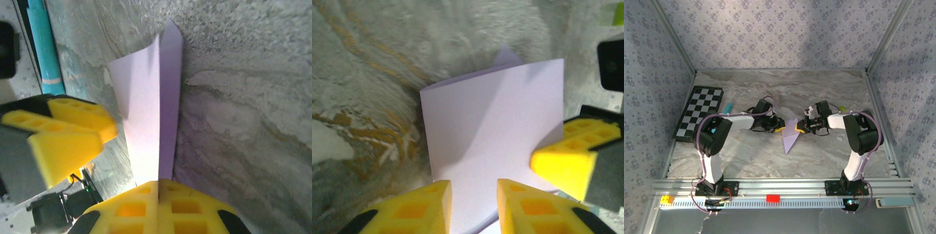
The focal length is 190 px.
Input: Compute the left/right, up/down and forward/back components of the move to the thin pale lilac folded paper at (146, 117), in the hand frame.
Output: 8 mm left / 17 mm up / 46 mm forward
